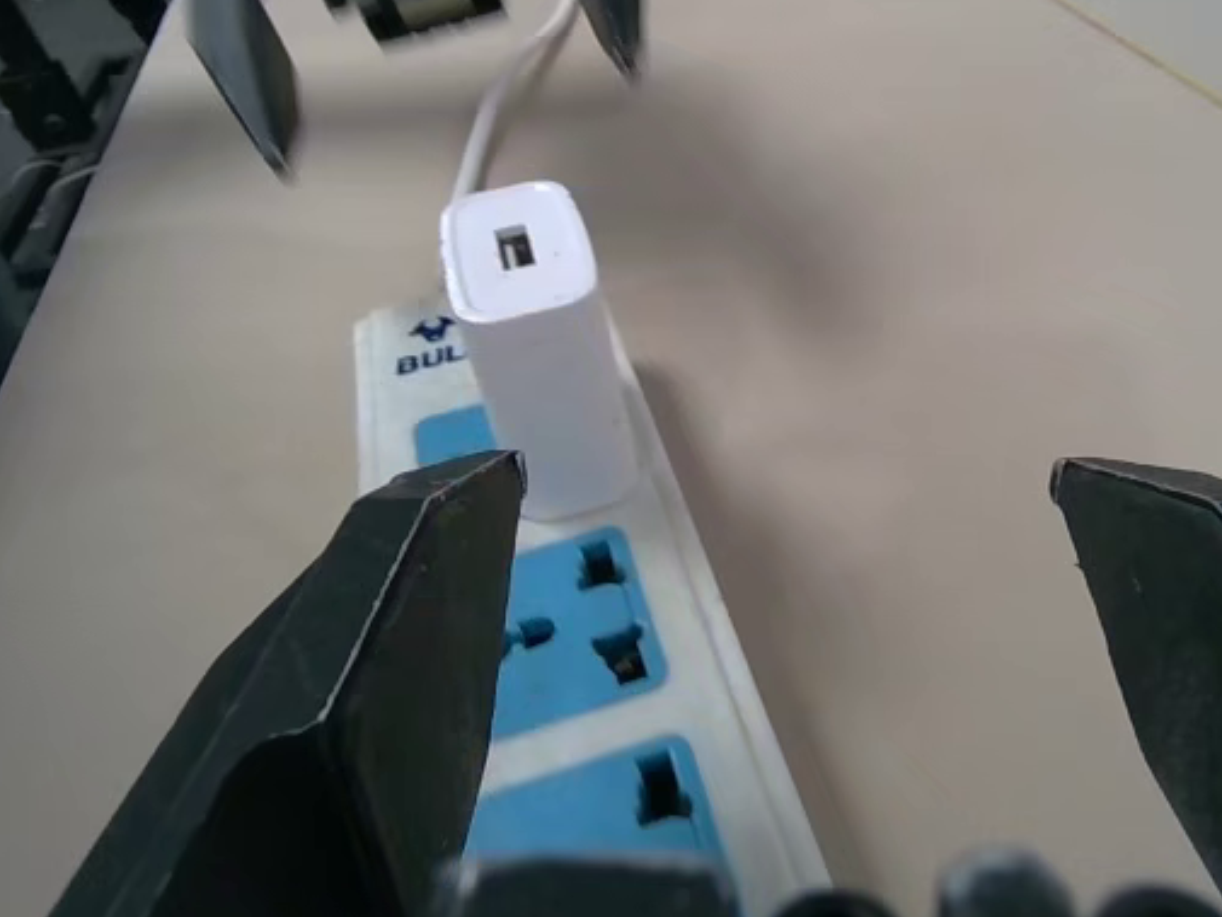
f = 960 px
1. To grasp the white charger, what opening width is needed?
about 2.2 cm
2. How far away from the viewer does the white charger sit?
about 15.8 cm
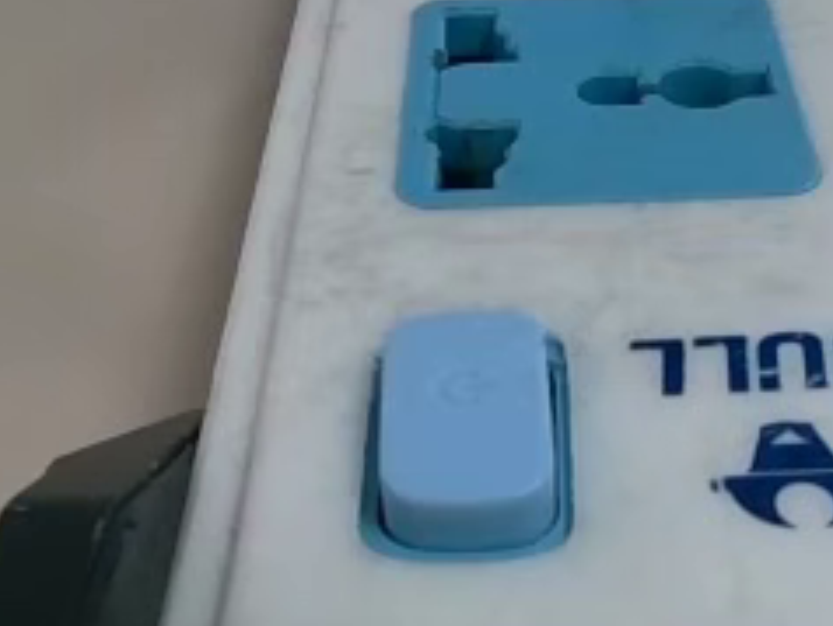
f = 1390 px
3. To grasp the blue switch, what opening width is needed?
about 1.1 cm
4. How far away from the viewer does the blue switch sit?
about 8.7 cm
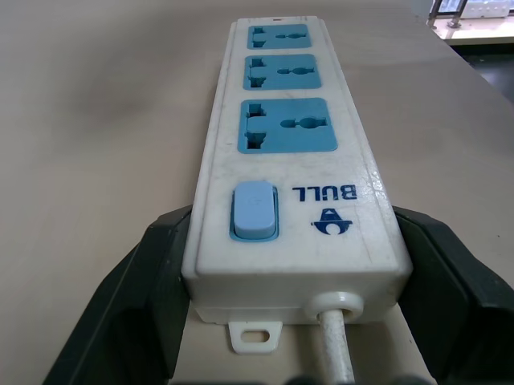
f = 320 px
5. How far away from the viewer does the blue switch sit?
about 8.6 cm
